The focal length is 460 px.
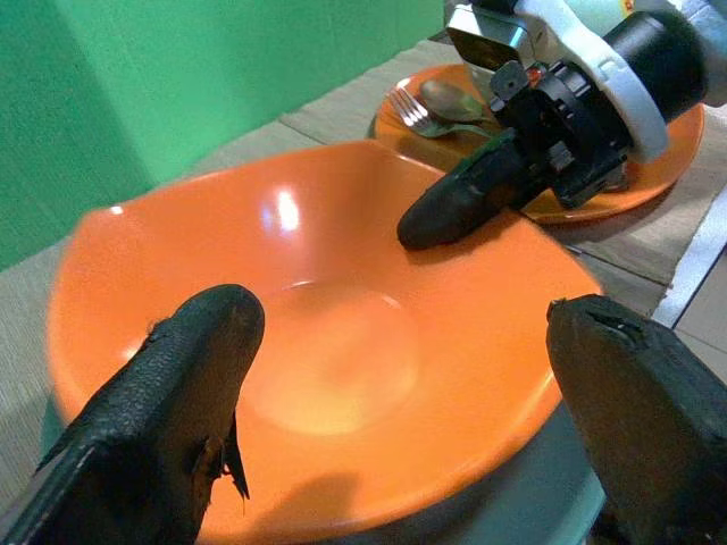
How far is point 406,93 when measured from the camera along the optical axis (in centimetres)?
38.4

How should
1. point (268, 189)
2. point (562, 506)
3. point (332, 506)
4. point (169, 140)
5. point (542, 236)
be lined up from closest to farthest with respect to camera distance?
1. point (332, 506)
2. point (562, 506)
3. point (542, 236)
4. point (268, 189)
5. point (169, 140)

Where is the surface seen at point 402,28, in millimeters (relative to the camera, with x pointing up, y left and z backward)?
(258, -38, -484)

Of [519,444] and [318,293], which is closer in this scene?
[519,444]

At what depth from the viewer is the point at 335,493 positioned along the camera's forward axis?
13.2cm

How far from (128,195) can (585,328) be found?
1.192 feet

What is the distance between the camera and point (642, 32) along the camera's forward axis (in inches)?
7.29

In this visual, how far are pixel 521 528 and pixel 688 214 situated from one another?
0.23m

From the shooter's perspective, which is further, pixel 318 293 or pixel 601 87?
pixel 318 293

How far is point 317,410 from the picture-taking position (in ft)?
0.67

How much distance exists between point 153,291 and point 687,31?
25.5cm

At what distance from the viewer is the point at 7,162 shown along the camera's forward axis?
0.968 feet

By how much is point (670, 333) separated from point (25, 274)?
1.221 ft

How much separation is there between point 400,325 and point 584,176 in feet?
0.35

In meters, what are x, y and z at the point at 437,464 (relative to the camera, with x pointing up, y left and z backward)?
(-0.056, -0.021, -0.134)

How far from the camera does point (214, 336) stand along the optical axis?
3.03 inches

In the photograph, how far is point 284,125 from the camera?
1.353ft

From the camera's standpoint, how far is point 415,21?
1.615 ft

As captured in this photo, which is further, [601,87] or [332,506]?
[601,87]

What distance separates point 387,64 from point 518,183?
335 mm

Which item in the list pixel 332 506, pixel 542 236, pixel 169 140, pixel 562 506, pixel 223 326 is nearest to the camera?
pixel 223 326

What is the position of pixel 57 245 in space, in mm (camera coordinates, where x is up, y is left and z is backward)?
(20, 225, -334)

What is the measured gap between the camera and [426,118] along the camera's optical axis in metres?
0.36
